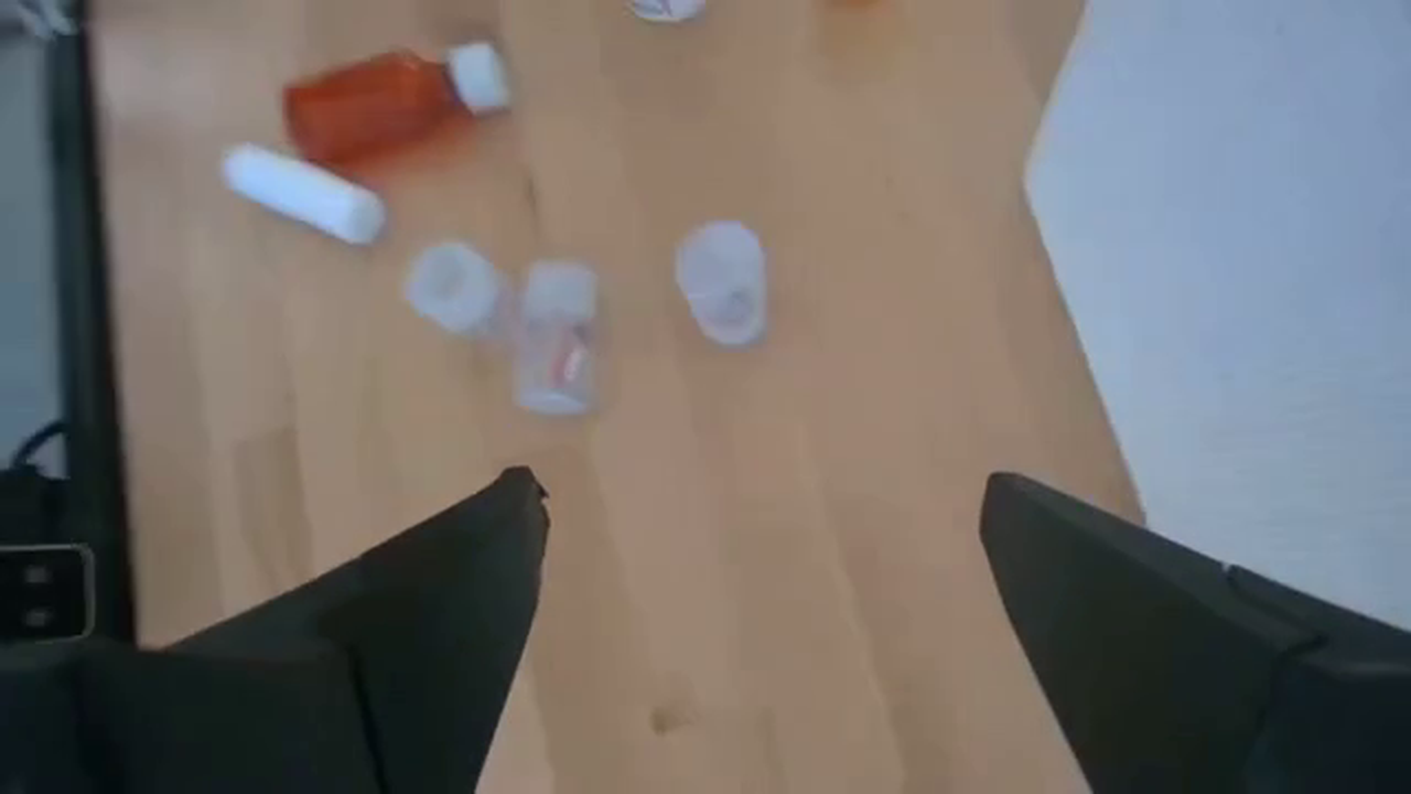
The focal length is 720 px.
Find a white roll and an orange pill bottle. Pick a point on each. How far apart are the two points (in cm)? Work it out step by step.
White roll: at (276, 179), depth ~ 33.7 cm
Orange pill bottle: at (375, 102), depth ~ 33.9 cm
Offset in the image plane ~ 5.9 cm
Depth offset = 33.9 - 33.7 = 0.2 cm
Total distance = sqrt(offset in the image plane**2 + depth offset**2) = sqrt(5.9**2 + 0.2**2) = 5.9 cm
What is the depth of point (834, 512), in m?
0.296
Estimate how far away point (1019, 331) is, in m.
0.300
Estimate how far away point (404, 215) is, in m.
0.351
